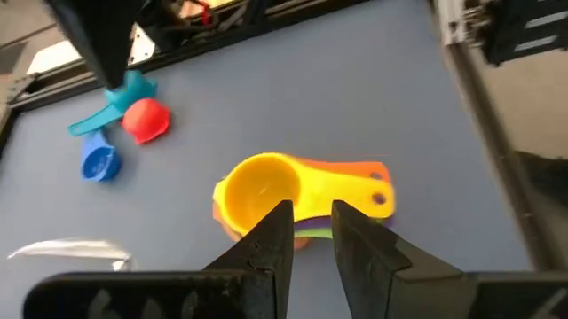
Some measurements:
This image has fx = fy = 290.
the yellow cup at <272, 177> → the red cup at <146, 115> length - 22.8 centimeters
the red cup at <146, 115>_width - 5.8 centimeters
